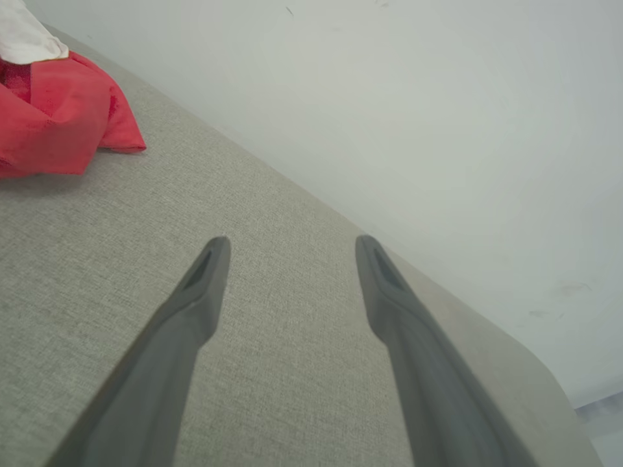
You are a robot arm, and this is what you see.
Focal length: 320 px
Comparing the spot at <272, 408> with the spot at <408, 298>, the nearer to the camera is the spot at <408, 298>.
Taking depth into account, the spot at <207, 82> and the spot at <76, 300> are 48 cm apart.
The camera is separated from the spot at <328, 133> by 58 cm.
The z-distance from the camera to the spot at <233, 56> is 52 cm.
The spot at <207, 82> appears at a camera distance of 54 cm.
